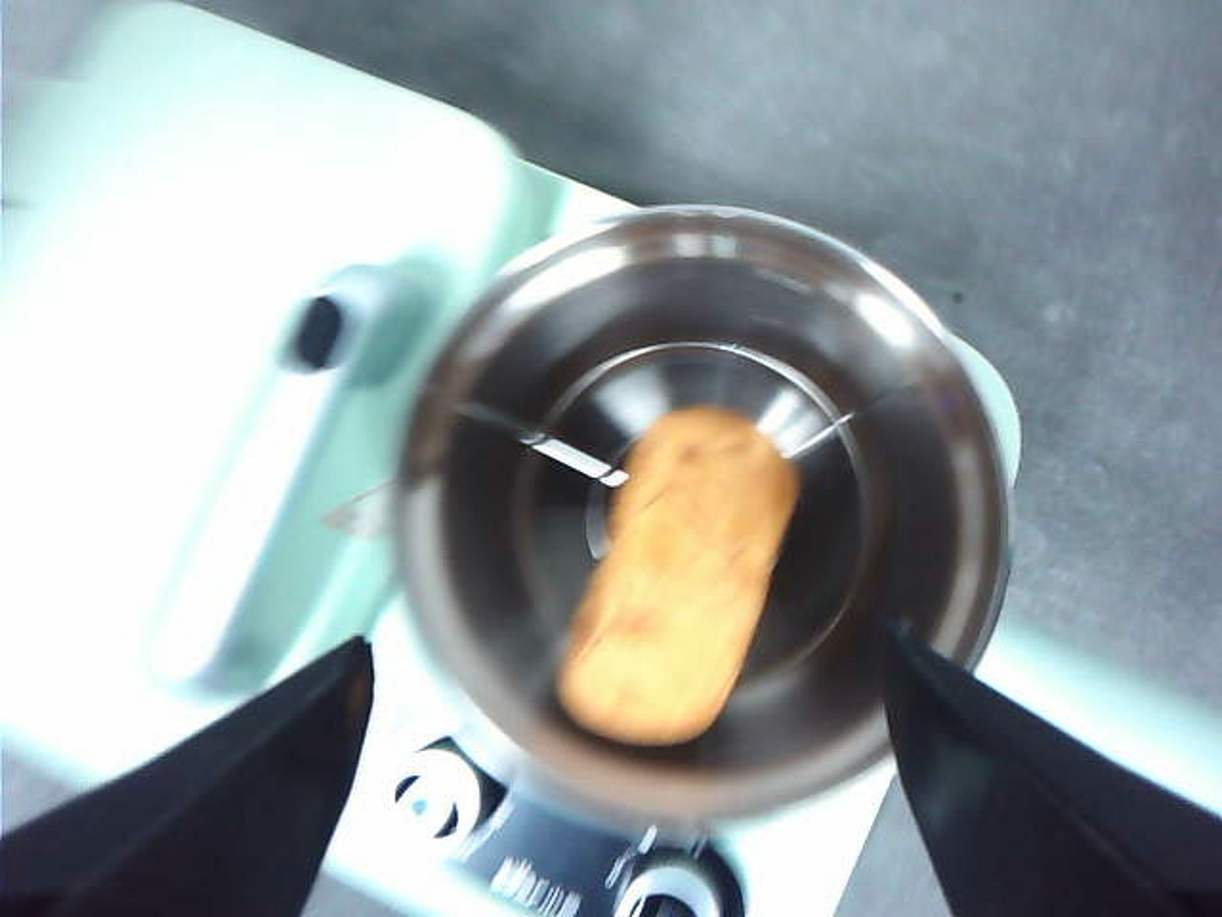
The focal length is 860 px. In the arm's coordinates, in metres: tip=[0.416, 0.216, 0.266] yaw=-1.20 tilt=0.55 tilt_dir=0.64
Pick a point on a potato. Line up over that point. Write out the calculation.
Potato: at (684, 575)
Where the gripper would land: (685, 634)
Offset right in the picture ≈ -0.001 m
Offset up in the picture ≈ 0.014 m
Picture right, in the arm's axes = (cos(yaw), sin(yaw)) = (cos(-1.20), sin(-1.20)) = (0.362, -0.932)
Picture up, in the arm's axes = (-sin(yaw), cos(yaw)) = (0.932, 0.362)
Move = offset right * picture right + offset up * picture up = -0.001 * (0.362, -0.932) + 0.014 * (0.932, 0.362) = (0.013, 0.006) m
Target = tip + move = (0.416, 0.216) + (0.013, 0.006) = (0.429, 0.222) m
Distance to move = sqrt(0.013^2 + 0.006^2) = 0.014 m
Already lined up (within 0.02 m)? 0.014 < 0.02, so yes
